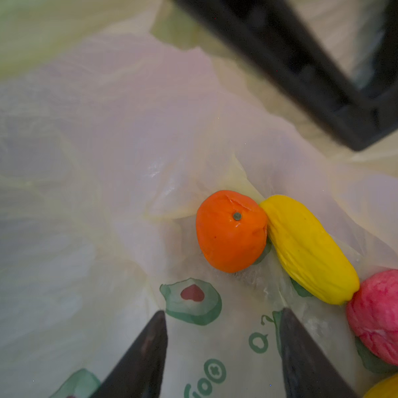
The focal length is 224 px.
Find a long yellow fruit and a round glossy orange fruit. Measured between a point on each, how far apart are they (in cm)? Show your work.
Long yellow fruit: pixel (310, 248), depth: about 21.1 cm
Round glossy orange fruit: pixel (231, 231), depth: about 20.0 cm
Offset in the image plane: about 7.7 cm
Depth offset = 21.1 - 20.0 = 1.1 cm
Total distance = sqrt(offset in the image plane^2 + depth offset^2) = sqrt(7.7^2 + 1.1^2) = 7.8 cm
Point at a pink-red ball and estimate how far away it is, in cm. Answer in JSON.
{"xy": [396, 318], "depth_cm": 17.0}
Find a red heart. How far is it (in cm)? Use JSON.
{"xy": [192, 292], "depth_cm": 22.2}
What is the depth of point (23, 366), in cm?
17.7
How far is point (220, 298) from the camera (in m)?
0.221
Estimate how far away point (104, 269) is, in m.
0.227
